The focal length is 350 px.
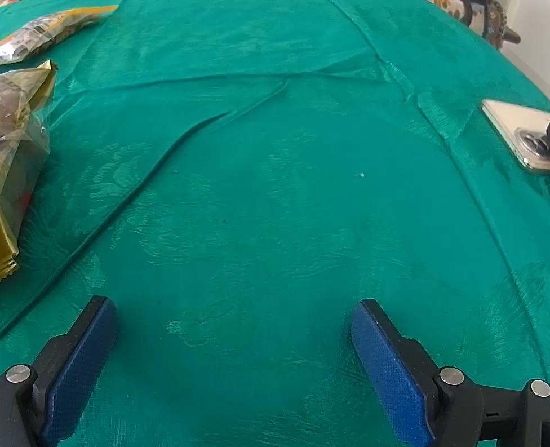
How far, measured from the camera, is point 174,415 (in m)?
0.095

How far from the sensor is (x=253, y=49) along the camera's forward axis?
0.240m

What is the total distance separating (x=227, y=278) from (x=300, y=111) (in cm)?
11.2

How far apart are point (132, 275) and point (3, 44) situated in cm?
27.1

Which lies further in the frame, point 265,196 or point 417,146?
point 417,146

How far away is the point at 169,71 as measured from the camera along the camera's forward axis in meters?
0.213

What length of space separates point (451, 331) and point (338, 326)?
48 millimetres

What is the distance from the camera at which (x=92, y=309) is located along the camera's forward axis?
0.313ft

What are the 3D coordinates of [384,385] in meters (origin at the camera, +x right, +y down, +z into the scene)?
(0.031, 0.044, 0.086)

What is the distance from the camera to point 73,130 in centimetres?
17.1

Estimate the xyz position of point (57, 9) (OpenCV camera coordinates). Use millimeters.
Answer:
(-268, -273, 316)

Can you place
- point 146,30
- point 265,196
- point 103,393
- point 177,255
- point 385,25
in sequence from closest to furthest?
point 103,393
point 177,255
point 265,196
point 146,30
point 385,25

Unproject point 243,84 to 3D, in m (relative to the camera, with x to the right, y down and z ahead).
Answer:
(-0.019, -0.088, 0.207)

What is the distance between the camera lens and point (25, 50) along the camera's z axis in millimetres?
204

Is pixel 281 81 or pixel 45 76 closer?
pixel 45 76

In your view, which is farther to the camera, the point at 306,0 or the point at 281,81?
the point at 306,0

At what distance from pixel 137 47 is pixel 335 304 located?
9.49 inches

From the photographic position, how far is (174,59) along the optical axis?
22.5 centimetres

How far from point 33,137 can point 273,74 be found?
15.4cm

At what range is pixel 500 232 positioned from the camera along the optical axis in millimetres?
153

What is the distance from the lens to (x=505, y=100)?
0.248 meters

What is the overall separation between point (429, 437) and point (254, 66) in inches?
9.02

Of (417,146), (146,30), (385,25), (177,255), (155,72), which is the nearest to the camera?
(177,255)
